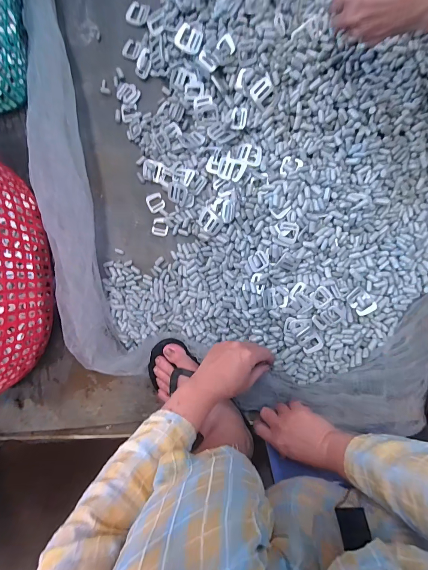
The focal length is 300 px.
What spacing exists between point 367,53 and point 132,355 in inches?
23.01

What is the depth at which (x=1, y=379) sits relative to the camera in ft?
1.519

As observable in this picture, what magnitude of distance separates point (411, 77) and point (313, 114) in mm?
146

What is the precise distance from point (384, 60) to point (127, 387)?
674mm

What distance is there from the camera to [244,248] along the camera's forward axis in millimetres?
499

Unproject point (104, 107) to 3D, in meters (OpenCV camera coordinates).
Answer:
(-0.200, -0.323, 0.543)

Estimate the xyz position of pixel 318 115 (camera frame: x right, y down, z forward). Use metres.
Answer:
(0.160, -0.261, 0.458)

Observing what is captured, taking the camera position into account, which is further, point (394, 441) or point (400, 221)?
point (400, 221)

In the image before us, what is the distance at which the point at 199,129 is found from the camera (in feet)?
1.694

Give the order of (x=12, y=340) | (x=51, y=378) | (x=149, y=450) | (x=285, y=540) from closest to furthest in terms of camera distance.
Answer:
(x=285, y=540)
(x=149, y=450)
(x=12, y=340)
(x=51, y=378)

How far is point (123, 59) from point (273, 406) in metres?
0.658

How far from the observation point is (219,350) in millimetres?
434

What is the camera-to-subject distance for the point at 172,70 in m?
0.502

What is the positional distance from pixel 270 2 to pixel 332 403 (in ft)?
2.101

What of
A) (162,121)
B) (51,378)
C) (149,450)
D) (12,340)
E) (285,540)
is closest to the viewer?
(285,540)

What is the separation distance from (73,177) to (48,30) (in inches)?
9.89

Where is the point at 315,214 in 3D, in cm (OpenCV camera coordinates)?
(15.9, -11.0, 46.8)

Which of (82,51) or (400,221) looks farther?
(82,51)

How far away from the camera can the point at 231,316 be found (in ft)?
1.635

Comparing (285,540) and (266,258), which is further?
(266,258)

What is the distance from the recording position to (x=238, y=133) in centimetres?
50.1

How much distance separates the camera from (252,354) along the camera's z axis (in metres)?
0.413

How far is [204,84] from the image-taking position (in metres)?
0.493
